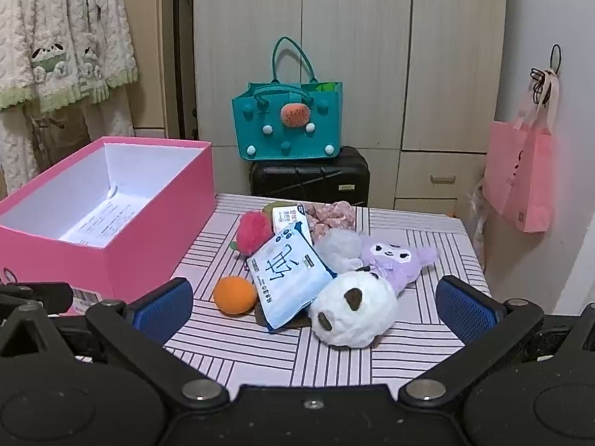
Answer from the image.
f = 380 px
How wide is the red fuzzy toy from the gripper's point of view? Answer: 5.1 centimetres
Which is at less depth: the blue-and-white tissue pack or the red fuzzy toy? Answer: the blue-and-white tissue pack
How far off is the blue-and-white tissue pack at x=288, y=275 from the purple plush at x=396, y=263? Answer: 12.0 centimetres
Distance between the orange ball at x=235, y=293 and the red fuzzy toy at x=255, y=229 please Answer: 9.7 centimetres
